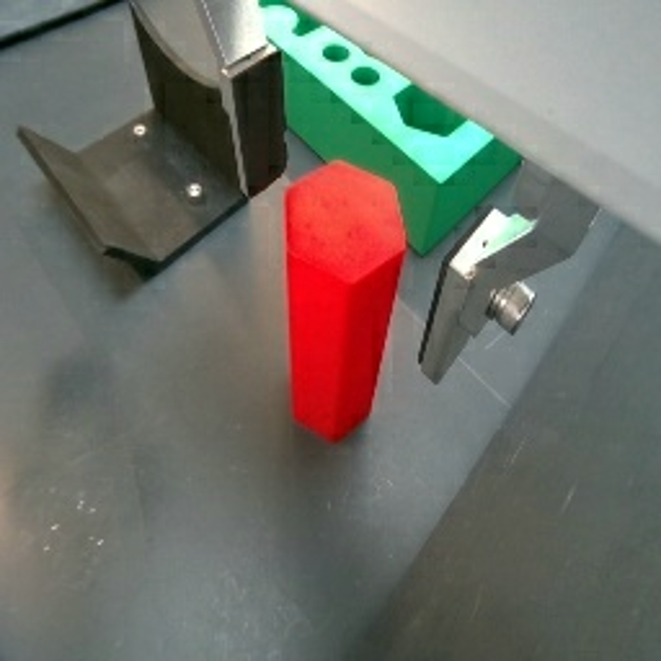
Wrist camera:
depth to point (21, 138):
27.0 cm.
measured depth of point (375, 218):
15.4 cm.
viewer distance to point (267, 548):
19.5 cm.
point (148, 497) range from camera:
20.3 cm.
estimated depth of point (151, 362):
23.8 cm.
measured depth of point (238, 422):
22.3 cm.
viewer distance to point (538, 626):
13.6 cm.
